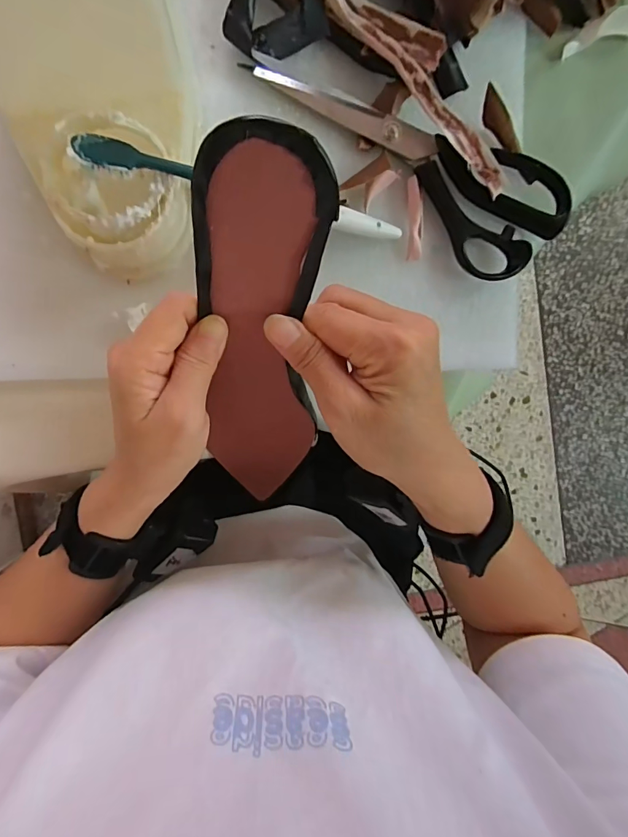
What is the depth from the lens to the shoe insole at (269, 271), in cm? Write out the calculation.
Opposite edges: (264, 118), (264, 499)
Physical span across the line of sight ≈ 21.2 cm
Span in the image = 499 − 118 = 381 px
Focal length ≈ 420 px
Distance = focal length × physical span ÷ span in the image = 420 × 21.2 ÷ 381 = 23.4 cm
